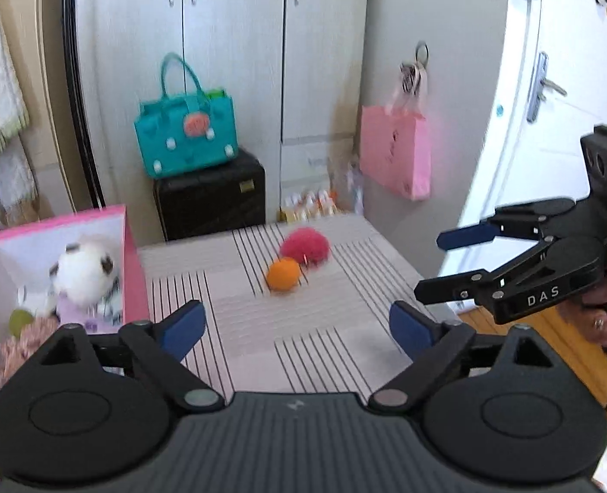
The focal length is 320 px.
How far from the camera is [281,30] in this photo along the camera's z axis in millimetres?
941

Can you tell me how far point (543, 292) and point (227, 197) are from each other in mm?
947

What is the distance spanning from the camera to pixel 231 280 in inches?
16.28

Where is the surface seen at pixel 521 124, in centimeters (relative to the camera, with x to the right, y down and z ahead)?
(63.6, -34.4, 72.9)

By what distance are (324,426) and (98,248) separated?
34.6 cm

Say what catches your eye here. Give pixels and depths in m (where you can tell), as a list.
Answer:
- small green ball (21, 320)
- red fluffy pompom (305, 243): 0.432 m
- orange ball (284, 275): 0.388 m
- pink box (133, 257)
- white plush toy (85, 270): 0.286 m

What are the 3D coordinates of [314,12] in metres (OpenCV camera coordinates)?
(0.046, -0.842, 0.940)

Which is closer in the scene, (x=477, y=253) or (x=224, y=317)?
(x=224, y=317)

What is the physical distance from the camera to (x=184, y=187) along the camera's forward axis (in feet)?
2.968

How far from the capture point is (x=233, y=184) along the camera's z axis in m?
0.976

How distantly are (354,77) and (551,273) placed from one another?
1245 millimetres

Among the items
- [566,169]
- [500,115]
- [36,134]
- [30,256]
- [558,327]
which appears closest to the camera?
[30,256]

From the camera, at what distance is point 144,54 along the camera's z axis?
2.613ft

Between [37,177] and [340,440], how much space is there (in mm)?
1387

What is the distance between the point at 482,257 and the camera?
1.043 m

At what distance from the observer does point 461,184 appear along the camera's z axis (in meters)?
0.861

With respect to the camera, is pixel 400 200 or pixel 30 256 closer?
pixel 30 256

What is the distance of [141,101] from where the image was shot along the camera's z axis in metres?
0.885
